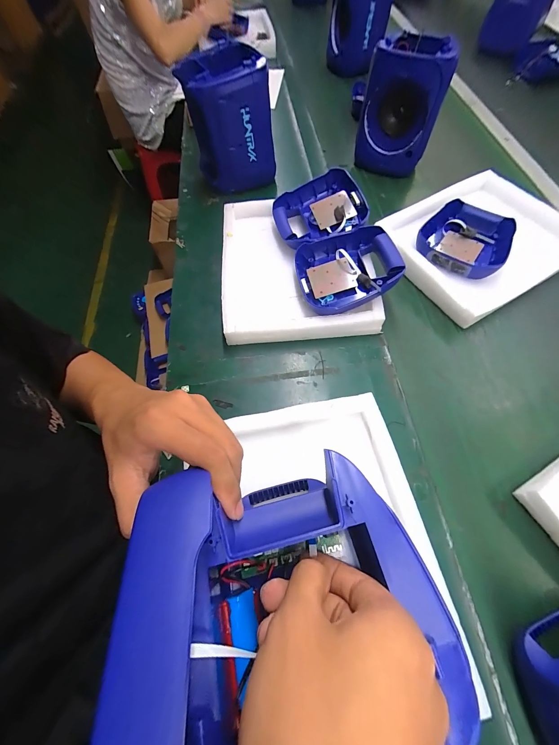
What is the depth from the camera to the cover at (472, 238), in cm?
58.4
